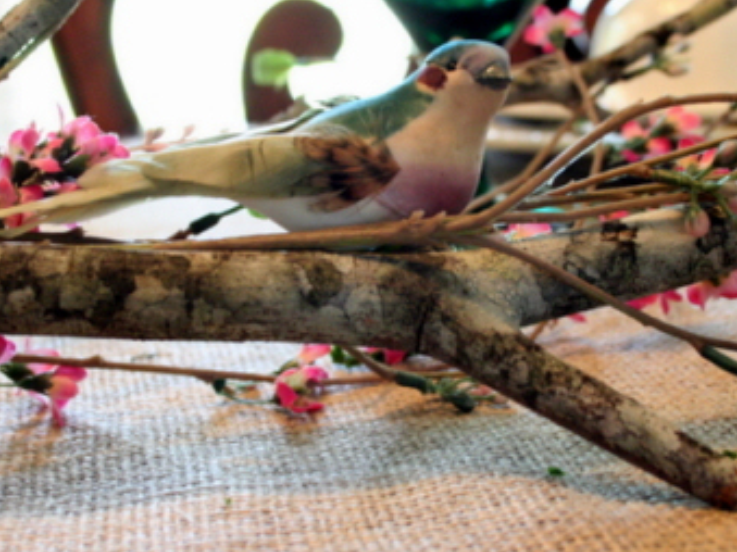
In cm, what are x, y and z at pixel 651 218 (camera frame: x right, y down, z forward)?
(10, -2, 36)

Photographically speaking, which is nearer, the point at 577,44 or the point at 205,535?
the point at 205,535

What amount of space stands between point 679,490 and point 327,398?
158 mm

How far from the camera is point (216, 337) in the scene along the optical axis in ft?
1.03

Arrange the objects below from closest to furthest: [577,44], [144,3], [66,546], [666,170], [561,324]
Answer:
[66,546] < [666,170] < [561,324] < [144,3] < [577,44]

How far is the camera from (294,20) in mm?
790

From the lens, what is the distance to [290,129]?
1.12 ft

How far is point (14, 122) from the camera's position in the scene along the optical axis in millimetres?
1467

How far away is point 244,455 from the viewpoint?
357mm

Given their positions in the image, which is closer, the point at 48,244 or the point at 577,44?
the point at 48,244

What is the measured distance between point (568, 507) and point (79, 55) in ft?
2.48

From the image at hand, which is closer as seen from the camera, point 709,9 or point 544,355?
point 544,355

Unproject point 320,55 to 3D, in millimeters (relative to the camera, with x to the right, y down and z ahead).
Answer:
(-37, -173, 791)

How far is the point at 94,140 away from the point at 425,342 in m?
0.14

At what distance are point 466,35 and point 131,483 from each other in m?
0.35

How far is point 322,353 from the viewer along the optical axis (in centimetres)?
41

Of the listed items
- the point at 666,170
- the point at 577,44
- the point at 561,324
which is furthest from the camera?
the point at 577,44

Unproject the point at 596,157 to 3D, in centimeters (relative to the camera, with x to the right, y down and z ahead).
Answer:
(10, -5, 45)

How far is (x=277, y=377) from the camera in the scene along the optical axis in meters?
0.40

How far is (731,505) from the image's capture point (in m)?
0.29

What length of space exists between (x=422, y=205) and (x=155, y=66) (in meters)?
0.74

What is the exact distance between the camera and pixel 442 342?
0.32m

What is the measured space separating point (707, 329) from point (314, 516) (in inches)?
11.2
